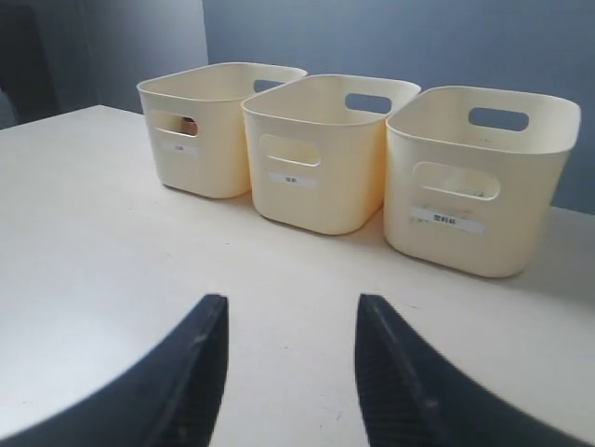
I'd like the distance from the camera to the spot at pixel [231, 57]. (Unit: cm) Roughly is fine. About 126 cm from the camera.
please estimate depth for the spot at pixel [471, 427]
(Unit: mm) Maybe 64 mm.
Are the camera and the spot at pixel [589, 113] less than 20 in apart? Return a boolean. False
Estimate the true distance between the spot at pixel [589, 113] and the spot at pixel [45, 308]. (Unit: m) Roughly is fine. About 0.89 m.
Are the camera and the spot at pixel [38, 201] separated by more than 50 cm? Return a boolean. True
